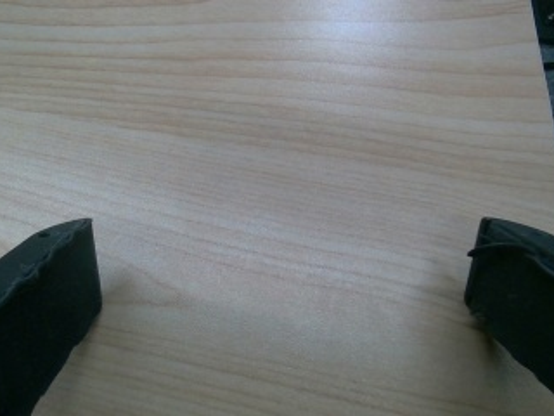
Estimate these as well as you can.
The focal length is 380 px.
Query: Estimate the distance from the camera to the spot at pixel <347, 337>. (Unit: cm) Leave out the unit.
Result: 9
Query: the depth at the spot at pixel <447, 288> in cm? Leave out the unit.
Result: 10
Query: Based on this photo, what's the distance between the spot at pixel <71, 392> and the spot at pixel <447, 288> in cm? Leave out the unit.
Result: 10
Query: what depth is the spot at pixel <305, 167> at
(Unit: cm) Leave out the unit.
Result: 12
